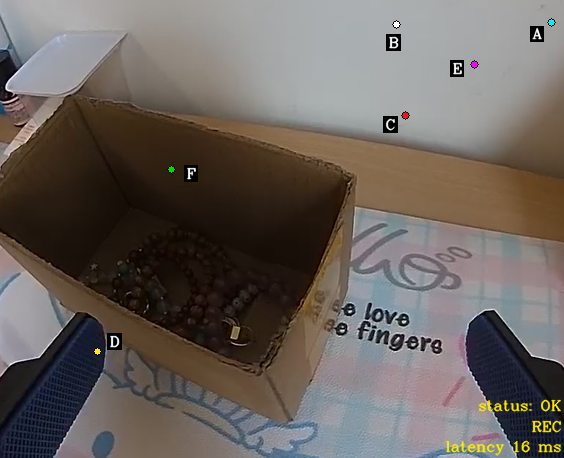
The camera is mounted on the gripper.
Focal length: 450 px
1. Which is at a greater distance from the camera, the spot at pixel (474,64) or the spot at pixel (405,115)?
the spot at pixel (405,115)
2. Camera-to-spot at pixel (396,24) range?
11.5 inches
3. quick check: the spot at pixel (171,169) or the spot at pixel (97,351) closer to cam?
the spot at pixel (97,351)
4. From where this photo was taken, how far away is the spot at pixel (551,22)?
9.6 inches
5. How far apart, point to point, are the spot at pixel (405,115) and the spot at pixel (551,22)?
5.6 inches
